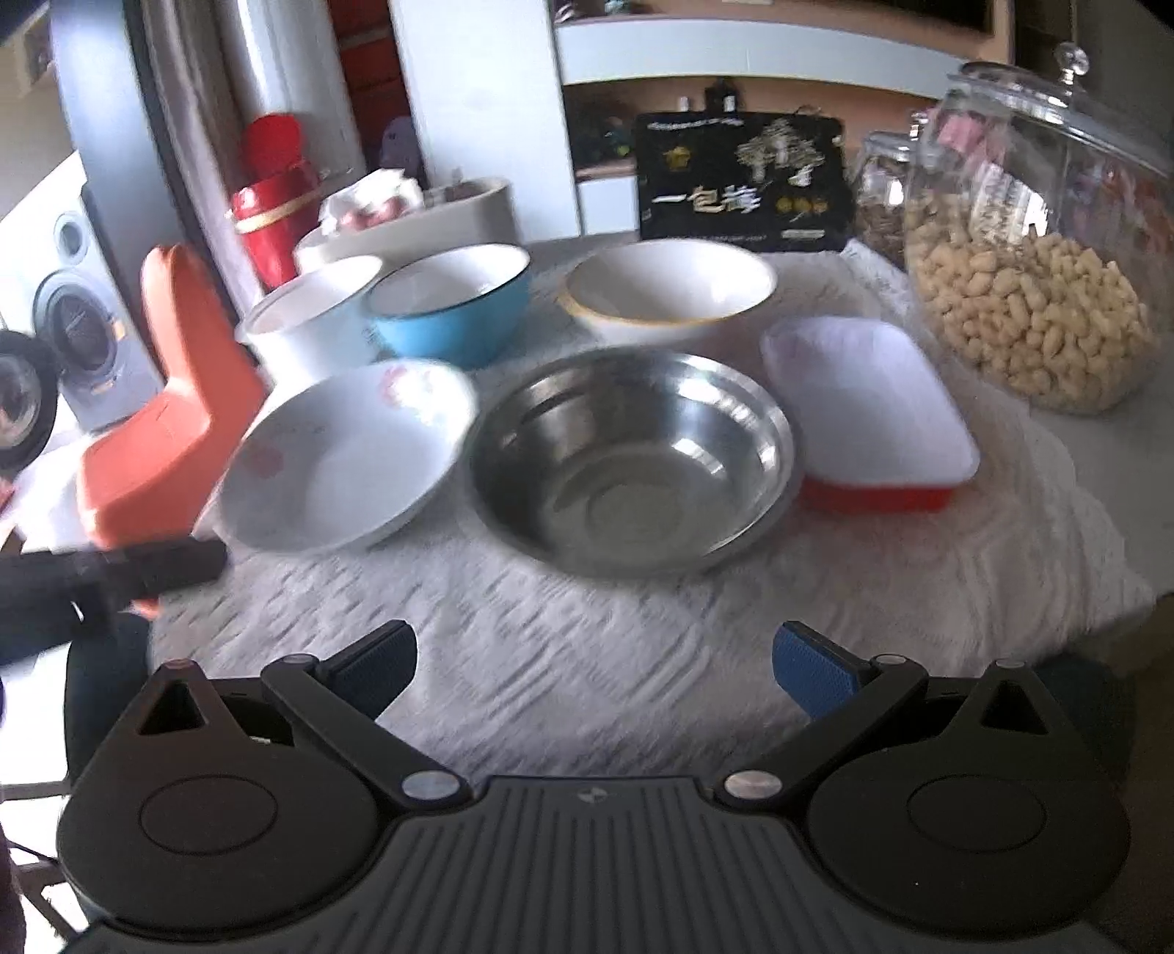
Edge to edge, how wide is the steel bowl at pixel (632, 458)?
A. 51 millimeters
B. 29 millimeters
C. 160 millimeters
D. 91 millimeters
C. 160 millimeters

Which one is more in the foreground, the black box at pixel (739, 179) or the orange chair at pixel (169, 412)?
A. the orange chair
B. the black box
B. the black box

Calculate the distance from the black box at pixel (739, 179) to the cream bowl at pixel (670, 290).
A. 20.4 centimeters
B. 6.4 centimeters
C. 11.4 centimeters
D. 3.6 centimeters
A. 20.4 centimeters

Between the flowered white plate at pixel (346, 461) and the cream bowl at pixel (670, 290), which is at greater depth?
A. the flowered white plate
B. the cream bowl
B. the cream bowl

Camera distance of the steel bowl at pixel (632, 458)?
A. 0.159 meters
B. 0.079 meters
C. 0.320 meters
C. 0.320 meters

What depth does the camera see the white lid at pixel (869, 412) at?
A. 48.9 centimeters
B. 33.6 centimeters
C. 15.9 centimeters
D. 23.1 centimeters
B. 33.6 centimeters

